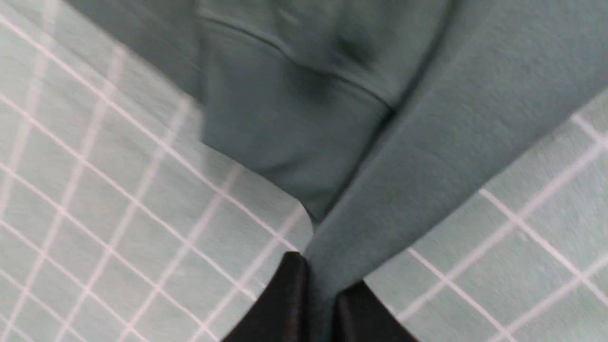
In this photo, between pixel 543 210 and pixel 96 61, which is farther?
pixel 96 61

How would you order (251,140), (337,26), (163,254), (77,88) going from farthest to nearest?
1. (163,254)
2. (77,88)
3. (251,140)
4. (337,26)

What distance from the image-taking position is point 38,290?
326 mm

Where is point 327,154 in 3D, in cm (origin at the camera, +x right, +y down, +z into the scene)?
(1.0, -1.0, 20.0)

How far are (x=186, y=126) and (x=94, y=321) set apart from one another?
186 mm

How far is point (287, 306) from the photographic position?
8.6cm

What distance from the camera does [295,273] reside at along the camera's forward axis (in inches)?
3.93

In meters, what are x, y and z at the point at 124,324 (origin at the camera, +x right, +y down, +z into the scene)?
(-0.131, 0.108, 0.313)

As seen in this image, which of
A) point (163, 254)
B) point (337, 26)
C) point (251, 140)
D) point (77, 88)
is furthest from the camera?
point (163, 254)

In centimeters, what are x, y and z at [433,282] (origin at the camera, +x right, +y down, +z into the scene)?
(6.9, 5.7, 23.1)

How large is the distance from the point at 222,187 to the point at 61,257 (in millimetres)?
148

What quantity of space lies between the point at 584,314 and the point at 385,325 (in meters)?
0.19

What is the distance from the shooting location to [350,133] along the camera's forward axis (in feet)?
0.64

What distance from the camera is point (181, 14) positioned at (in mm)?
211

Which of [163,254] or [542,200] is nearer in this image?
[542,200]

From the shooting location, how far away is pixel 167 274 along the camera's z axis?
28.3 centimetres

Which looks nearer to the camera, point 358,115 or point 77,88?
point 358,115

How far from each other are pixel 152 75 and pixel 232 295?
0.14m

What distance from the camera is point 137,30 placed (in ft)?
0.71

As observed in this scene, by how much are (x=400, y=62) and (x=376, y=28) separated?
18 mm

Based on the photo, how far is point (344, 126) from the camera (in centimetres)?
19.5

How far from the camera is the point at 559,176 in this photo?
0.20 m

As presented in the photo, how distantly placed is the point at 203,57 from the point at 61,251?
0.19 m
